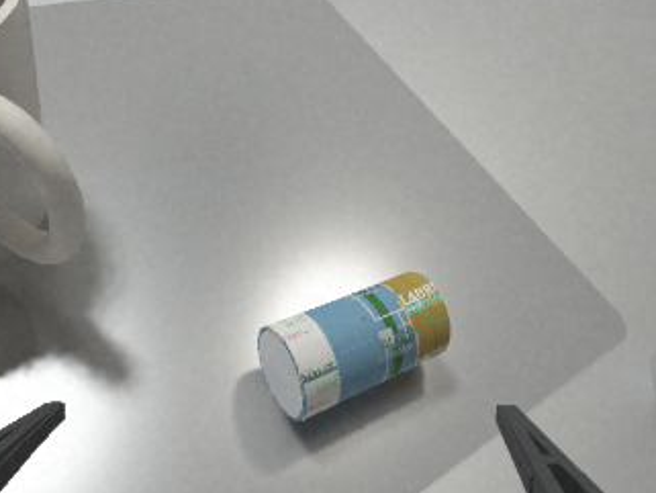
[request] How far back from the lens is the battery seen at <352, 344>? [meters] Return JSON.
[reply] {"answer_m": 0.213}
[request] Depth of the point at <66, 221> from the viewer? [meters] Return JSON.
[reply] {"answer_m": 0.188}
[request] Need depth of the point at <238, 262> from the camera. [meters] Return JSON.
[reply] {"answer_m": 0.260}
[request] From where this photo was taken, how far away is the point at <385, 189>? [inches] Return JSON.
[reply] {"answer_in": 12.0}
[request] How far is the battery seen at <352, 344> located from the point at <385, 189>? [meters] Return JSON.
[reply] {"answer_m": 0.110}
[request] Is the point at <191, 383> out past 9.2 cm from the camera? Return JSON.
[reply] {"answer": true}
